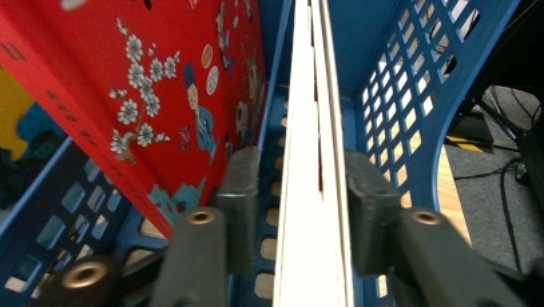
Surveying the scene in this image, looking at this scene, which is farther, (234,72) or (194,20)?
(234,72)

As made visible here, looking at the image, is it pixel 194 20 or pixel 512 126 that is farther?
pixel 512 126

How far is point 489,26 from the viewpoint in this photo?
0.378 feet

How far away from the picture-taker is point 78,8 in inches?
2.37

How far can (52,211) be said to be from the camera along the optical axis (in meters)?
0.122

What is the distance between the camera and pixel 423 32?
174 millimetres

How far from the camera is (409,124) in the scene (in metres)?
0.290

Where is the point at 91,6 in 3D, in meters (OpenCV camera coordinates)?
(-0.040, -0.033, 0.064)

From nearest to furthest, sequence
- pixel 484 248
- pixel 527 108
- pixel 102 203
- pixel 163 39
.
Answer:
pixel 163 39, pixel 102 203, pixel 484 248, pixel 527 108

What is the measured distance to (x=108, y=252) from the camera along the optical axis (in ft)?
0.588

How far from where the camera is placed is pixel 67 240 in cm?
13.7

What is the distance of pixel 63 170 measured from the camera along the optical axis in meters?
0.124

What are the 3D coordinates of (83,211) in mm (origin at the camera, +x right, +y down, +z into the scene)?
(-95, 29, 145)

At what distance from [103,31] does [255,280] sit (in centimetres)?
16.2

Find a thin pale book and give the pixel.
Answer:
(310, 126)

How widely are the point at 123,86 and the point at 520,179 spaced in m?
1.369

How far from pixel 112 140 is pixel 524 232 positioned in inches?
49.73

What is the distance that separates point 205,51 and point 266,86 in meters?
0.141
